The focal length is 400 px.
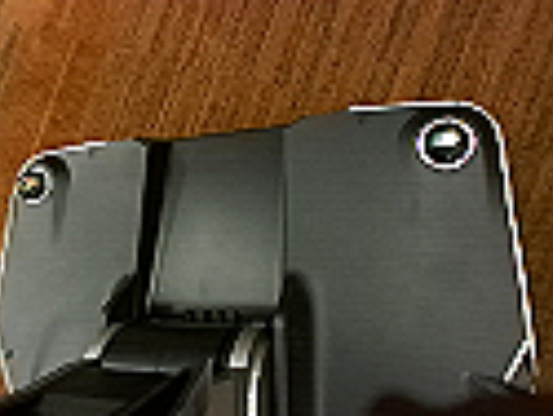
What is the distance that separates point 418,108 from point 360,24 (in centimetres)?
38.9

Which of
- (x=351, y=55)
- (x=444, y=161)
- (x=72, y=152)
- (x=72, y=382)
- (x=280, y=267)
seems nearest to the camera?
(x=72, y=382)

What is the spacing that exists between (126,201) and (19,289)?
0.619 ft

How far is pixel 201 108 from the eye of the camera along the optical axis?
0.80 m

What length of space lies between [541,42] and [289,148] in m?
0.49

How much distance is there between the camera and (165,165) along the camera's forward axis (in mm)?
556

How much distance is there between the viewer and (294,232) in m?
0.44

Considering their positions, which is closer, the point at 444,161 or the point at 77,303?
the point at 444,161

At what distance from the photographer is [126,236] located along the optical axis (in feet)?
1.68

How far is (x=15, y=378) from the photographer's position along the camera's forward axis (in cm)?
50.6

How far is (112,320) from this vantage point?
0.47m

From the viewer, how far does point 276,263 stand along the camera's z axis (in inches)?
18.27

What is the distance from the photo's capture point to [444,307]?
15.00 inches

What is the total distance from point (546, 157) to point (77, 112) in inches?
35.97

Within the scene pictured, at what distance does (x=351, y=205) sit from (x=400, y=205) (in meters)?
0.05

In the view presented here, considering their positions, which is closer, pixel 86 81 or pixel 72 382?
pixel 72 382

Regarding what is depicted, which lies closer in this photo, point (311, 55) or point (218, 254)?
point (218, 254)

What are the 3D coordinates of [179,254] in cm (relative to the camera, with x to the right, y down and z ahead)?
(-12.5, 6.0, 51.3)

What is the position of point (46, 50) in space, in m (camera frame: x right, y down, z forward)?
(-0.540, -0.370, 0.938)

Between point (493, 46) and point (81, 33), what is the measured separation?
0.85 metres

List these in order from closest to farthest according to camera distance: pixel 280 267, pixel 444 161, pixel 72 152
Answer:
pixel 444 161 < pixel 280 267 < pixel 72 152

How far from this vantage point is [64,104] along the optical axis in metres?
0.91

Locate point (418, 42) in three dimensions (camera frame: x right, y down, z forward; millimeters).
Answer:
(247, -290, 696)
